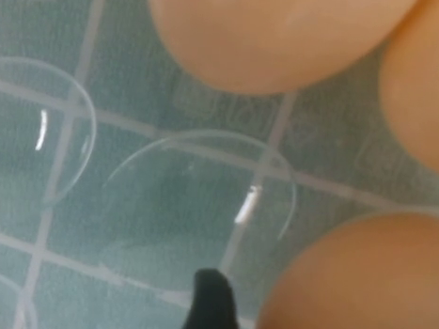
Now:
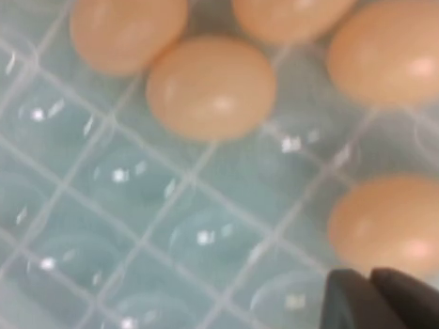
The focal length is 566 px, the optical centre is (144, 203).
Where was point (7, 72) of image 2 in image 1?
[38, 146]
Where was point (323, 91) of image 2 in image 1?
out of view
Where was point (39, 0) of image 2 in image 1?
out of view
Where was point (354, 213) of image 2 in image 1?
out of view
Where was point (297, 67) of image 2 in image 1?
out of view
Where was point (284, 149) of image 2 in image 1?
out of view
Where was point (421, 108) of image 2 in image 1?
out of view
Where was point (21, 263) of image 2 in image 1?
out of view
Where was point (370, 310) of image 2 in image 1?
on the gripper
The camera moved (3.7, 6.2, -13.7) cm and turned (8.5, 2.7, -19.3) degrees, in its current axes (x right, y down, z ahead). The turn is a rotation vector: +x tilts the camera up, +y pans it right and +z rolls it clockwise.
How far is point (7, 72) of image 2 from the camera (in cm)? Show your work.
In image 1: (38, 146)
Lens distortion: small
With the camera's turn undone = (38, 146) rotated by (-8.5, -2.7, 19.3) degrees = (23, 192)
Parallax in y = 192 − 72 = 120 px
Pixels from centre = 192 − 203 = -11 px
Depth = (focal length × move down − pixels from centre × move ahead) ÷ parallax = (566 × 6.2 − (-11) × (-13.7)) ÷ 120 = (3509.2 − 150.7) ÷ 120 = 3358.5 ÷ 120 = 28.0 cm
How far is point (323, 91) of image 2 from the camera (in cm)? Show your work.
In image 1: out of view, so can't triangulate
Estimated depth ≈ 25.2 cm
